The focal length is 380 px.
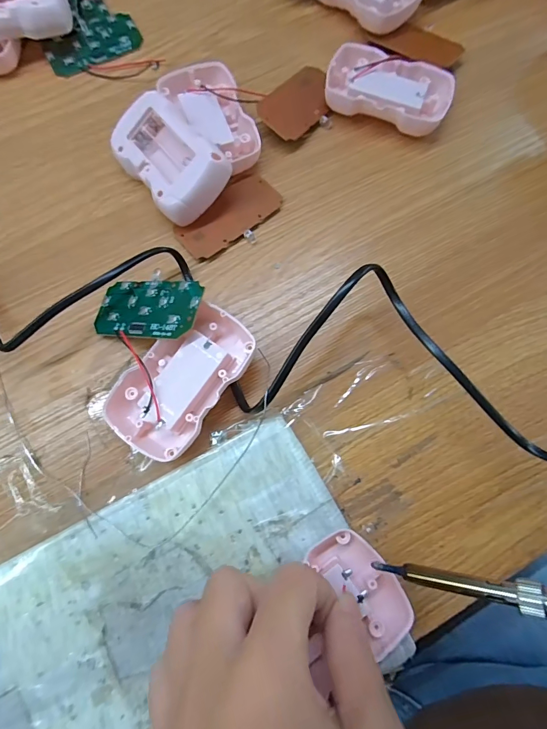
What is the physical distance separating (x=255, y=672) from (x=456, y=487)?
0.15 m

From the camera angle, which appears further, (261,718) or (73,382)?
(73,382)

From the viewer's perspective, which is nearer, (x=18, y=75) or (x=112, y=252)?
(x=112, y=252)

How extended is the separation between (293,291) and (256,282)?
0.082ft

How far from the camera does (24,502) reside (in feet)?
0.70

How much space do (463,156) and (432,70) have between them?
66 mm

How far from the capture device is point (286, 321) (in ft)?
0.81

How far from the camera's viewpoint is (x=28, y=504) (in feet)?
0.70

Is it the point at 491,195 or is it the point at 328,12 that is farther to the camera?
the point at 328,12

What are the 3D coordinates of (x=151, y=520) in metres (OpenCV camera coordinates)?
(-0.066, 0.085, 0.208)

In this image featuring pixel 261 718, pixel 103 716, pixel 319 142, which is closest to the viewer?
pixel 261 718

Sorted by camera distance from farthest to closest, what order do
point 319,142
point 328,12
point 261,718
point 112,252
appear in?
point 328,12 > point 319,142 > point 112,252 > point 261,718

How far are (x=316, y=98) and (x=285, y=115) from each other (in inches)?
1.23

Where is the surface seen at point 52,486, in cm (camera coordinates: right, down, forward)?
(-12.5, 6.9, 21.7)

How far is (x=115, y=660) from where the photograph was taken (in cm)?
19.0

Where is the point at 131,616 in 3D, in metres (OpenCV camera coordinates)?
(-0.073, 0.129, 0.196)

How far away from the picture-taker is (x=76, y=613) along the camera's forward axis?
196 mm

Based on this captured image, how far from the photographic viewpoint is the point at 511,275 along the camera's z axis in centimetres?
25.6

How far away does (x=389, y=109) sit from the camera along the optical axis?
26.6cm

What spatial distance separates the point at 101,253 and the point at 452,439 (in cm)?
24.9

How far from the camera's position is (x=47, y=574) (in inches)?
7.89

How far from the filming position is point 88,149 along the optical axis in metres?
0.28

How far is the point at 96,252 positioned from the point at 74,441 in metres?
0.12
